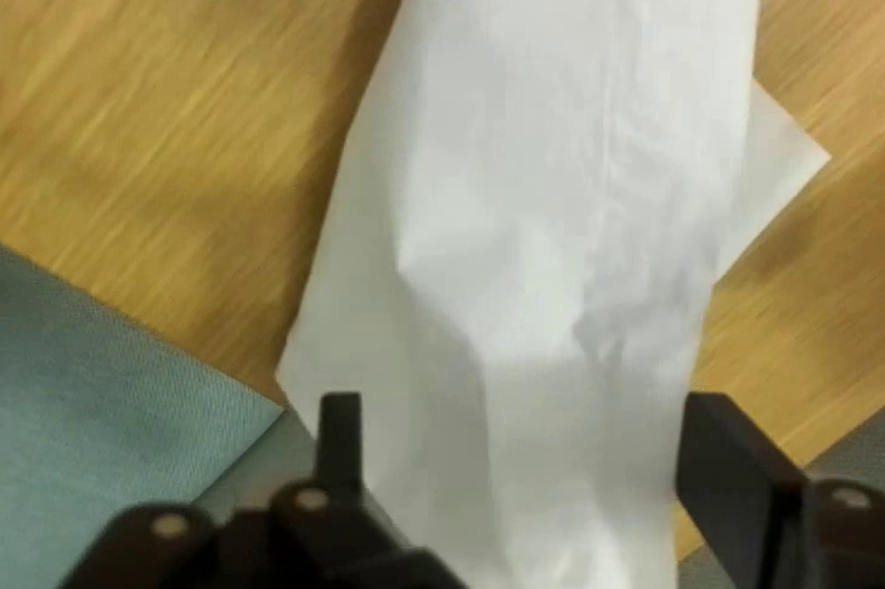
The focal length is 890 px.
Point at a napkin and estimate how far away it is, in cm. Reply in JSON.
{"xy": [525, 247], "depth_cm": 17.1}
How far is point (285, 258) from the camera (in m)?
0.204
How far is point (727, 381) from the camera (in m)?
0.259
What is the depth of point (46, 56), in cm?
16.9
